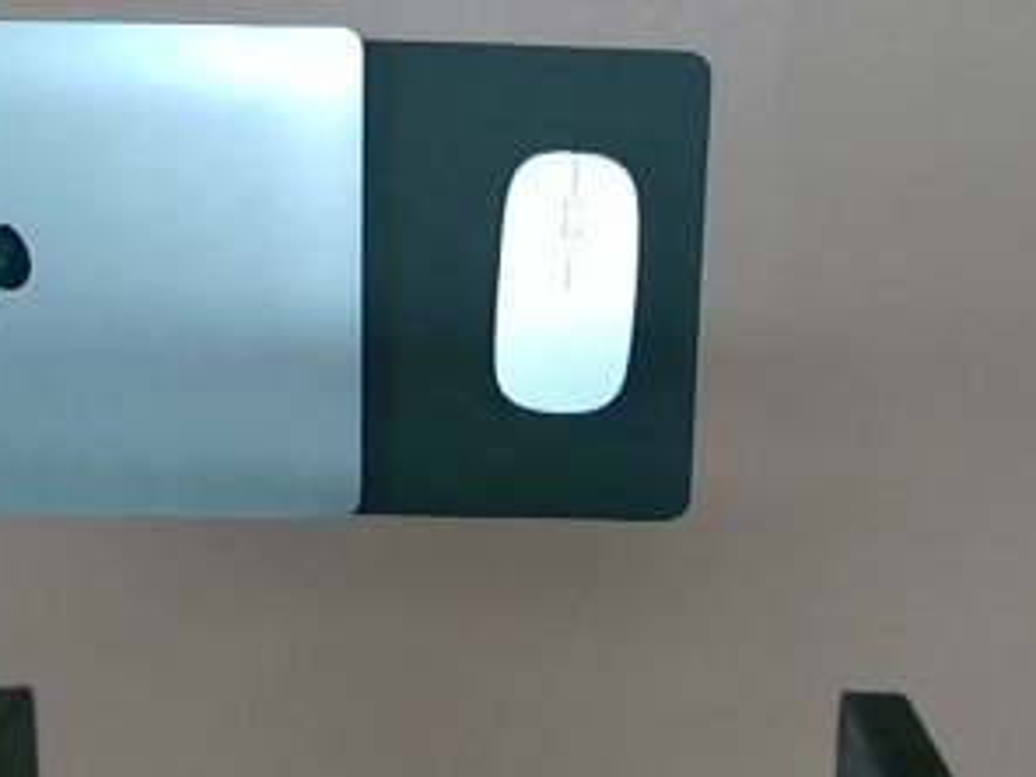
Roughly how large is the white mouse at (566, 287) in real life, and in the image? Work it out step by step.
True size ≈ 11.3 cm
Opposite edges: (557, 410), (577, 152)
Size in the image = √((577 - 557)² + (410 - 152)²) = 259 px
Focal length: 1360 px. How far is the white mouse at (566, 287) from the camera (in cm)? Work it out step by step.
Distance from the camera = focal length × true size / size in the image = 1360 × 11.3 / 259 = 59.3 cm
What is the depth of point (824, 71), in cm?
58.6
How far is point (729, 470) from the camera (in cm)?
60.4
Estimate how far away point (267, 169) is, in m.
0.571
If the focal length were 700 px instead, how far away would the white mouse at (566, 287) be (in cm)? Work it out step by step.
Distance from the camera = focal length × true size / size in the image = 700 × 11.3 / 259 = 30.5 cm
